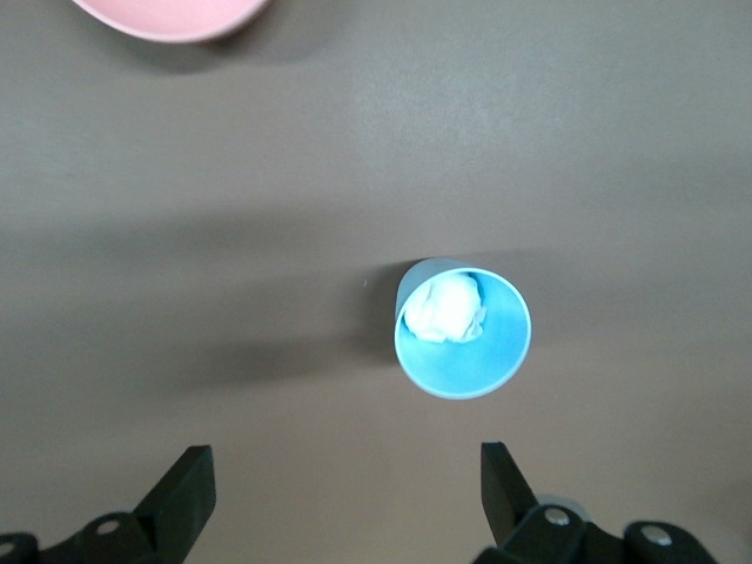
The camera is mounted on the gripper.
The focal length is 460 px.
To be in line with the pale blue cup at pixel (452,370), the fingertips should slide 5.9 cm to the right.
